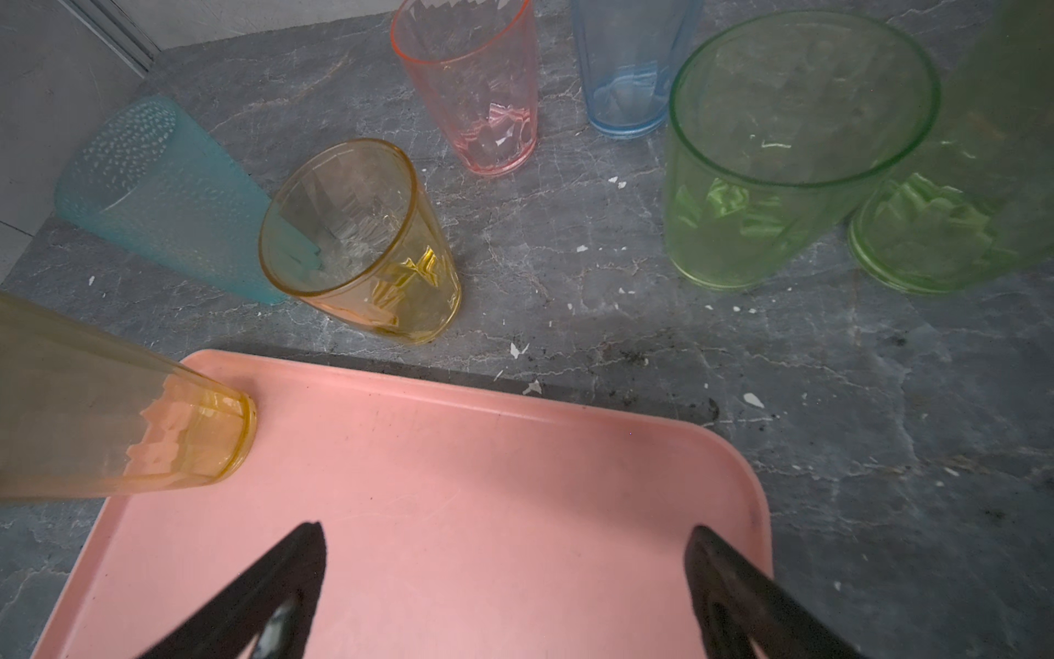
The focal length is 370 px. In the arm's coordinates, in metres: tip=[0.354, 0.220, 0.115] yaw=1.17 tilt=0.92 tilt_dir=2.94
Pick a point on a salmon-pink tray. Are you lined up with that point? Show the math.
Salmon-pink tray: pixel (506, 513)
Spot straight below the gripper: (550, 524)
Error right in the picture ~ -0.022 m
Error up in the picture ~ 0.005 m
Picture right, in the arm's axes = (cos(yaw), sin(yaw)) = (cos(1.17), sin(1.17)) = (0.390, 0.921)
Picture up, in the arm's axes = (-sin(yaw), cos(yaw)) = (-0.921, 0.390)
Move = error right * picture right + error up * picture up = -0.022 * (0.390, 0.921) + 0.005 * (-0.921, 0.390) = (-0.013, -0.018) m
Target = tip + move = (0.354, 0.220) + (-0.013, -0.018) = (0.341, 0.202) m
Length of the move = sqrt((-0.013)**2 + (-0.018)**2) = 0.022 m
Lined up (within 0.02 m)? 0.022 >= 0.02, so no
